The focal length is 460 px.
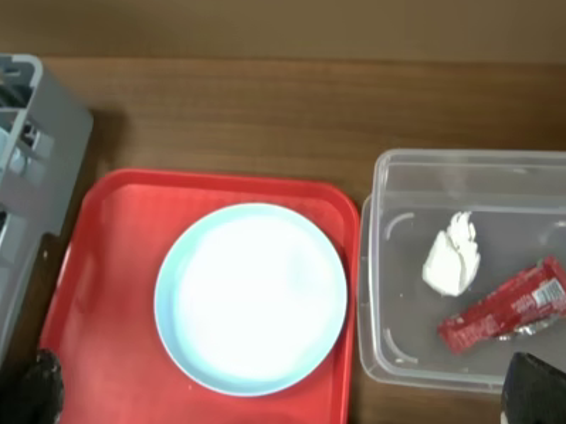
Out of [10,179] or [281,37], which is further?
[281,37]

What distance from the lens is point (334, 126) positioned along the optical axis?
0.53 meters

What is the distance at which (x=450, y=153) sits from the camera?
386mm

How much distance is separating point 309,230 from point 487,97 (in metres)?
0.26

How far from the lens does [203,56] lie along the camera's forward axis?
58.5 centimetres

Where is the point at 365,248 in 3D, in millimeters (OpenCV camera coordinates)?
(81, 36, 455)

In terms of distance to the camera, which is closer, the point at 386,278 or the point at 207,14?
the point at 386,278

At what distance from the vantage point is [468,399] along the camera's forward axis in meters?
0.41

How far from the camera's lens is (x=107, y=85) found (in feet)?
1.91

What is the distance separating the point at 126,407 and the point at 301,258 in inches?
8.48

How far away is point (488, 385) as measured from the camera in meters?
0.41

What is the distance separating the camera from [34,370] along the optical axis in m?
0.09

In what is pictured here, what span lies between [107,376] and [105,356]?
1.9 centimetres

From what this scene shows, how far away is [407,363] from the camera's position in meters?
0.42

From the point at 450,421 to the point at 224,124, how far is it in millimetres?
385

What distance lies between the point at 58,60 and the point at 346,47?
0.38 m

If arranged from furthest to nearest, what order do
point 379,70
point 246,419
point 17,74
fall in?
point 379,70 > point 17,74 > point 246,419

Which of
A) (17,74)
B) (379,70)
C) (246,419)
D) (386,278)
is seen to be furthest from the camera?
(379,70)

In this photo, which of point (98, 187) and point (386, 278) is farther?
point (98, 187)

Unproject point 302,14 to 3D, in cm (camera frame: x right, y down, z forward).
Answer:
(2.2, -21.8, 50.3)

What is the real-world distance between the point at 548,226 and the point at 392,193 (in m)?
0.16

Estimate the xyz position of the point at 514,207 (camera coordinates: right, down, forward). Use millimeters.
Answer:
(233, -4, 462)

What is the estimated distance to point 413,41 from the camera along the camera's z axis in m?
0.52
